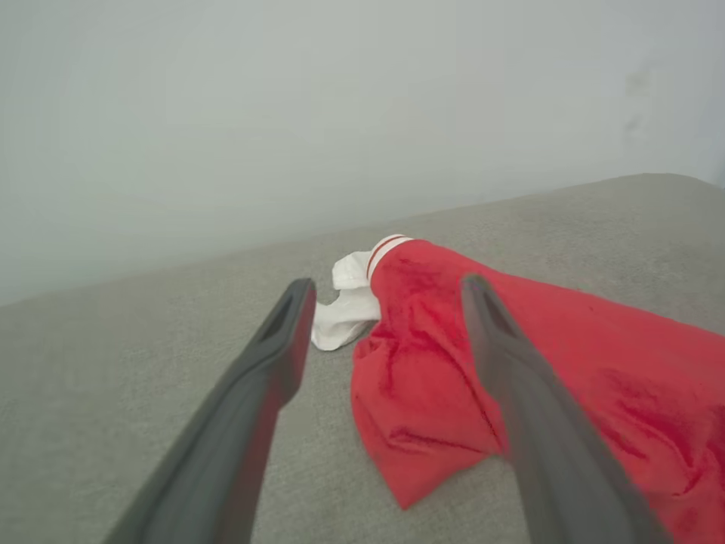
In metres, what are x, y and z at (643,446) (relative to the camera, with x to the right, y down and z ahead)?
(0.136, 0.085, 0.164)

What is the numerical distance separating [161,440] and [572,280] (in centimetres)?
34.6

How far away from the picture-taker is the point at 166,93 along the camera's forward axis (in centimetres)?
45.7

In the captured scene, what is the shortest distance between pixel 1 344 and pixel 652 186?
2.572 ft

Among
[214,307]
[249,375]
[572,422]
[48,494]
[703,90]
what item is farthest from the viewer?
[703,90]

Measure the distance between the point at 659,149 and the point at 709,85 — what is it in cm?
16.6

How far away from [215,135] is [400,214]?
30.5 cm

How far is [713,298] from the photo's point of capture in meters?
0.300

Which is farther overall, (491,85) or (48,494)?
(491,85)

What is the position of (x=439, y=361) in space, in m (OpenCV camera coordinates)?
(0.049, 0.056, 0.230)

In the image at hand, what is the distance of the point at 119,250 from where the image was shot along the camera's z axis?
54.7 cm

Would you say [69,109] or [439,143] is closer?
[69,109]

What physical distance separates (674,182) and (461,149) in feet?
1.097

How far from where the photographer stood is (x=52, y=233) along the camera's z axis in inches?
20.12

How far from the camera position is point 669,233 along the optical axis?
1.284 ft

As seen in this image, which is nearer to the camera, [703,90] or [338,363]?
[338,363]

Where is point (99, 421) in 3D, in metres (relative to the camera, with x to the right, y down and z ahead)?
(-0.172, 0.099, 0.261)

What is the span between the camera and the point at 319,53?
47.3cm

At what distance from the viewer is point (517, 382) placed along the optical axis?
0.223ft

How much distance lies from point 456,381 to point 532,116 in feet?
1.864

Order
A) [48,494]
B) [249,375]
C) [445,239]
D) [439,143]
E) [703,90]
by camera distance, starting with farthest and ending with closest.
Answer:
1. [703,90]
2. [439,143]
3. [445,239]
4. [48,494]
5. [249,375]

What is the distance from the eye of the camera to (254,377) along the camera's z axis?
0.256ft

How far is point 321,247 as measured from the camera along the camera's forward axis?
0.424 m
